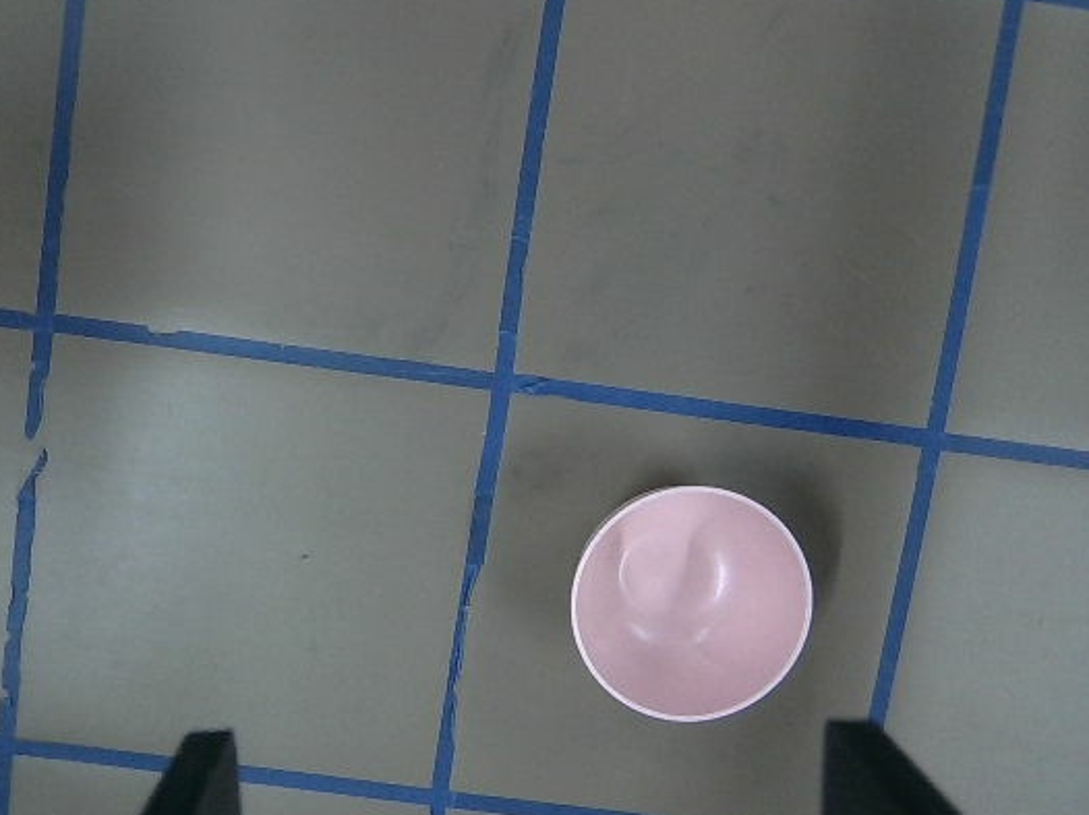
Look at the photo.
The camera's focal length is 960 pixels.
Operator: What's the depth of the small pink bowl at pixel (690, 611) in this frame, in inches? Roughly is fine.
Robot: 21 in.
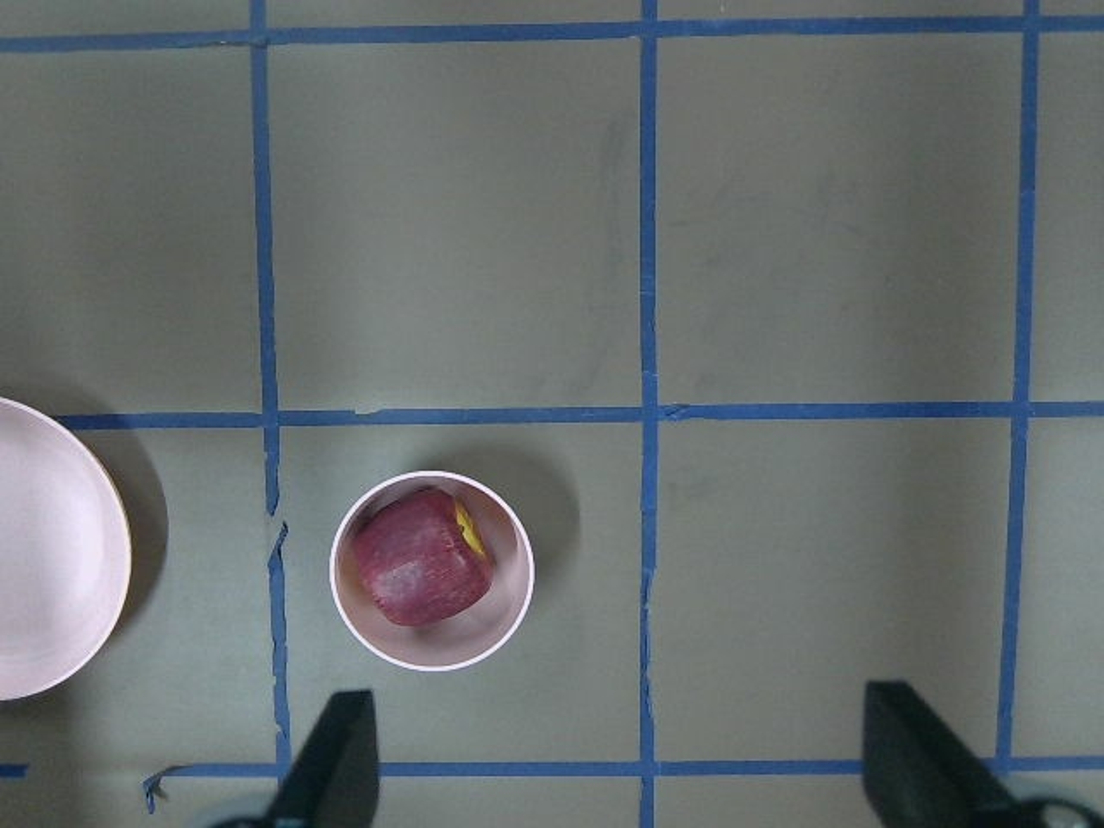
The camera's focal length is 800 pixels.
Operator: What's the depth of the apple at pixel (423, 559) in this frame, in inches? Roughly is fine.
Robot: 19 in.
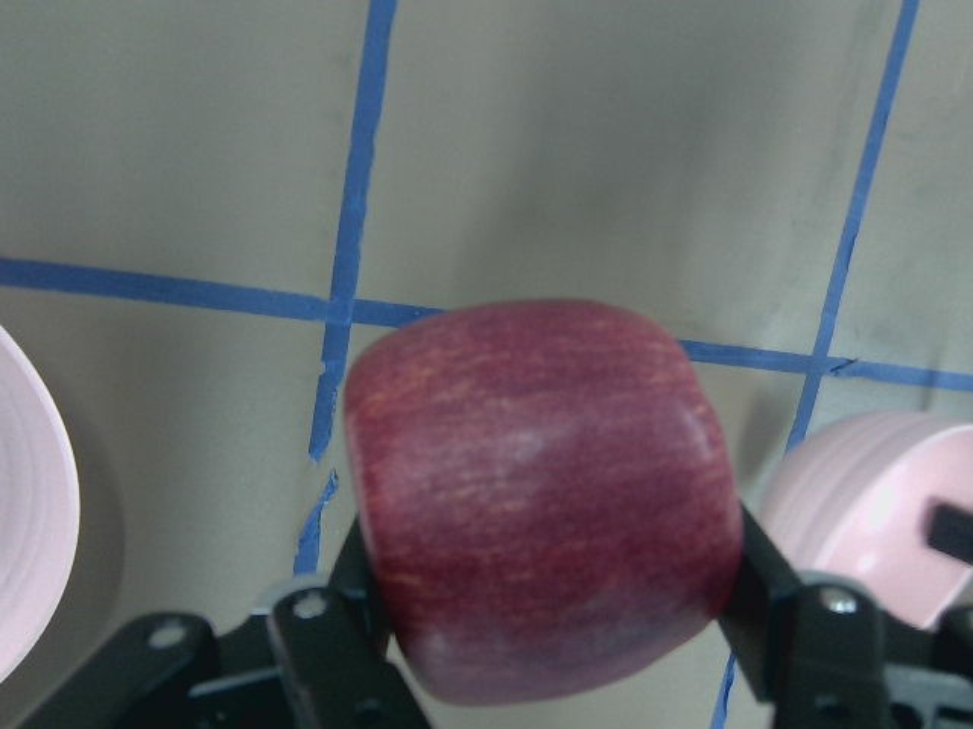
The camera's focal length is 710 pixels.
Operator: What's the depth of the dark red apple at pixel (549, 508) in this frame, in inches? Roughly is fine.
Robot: 5 in.
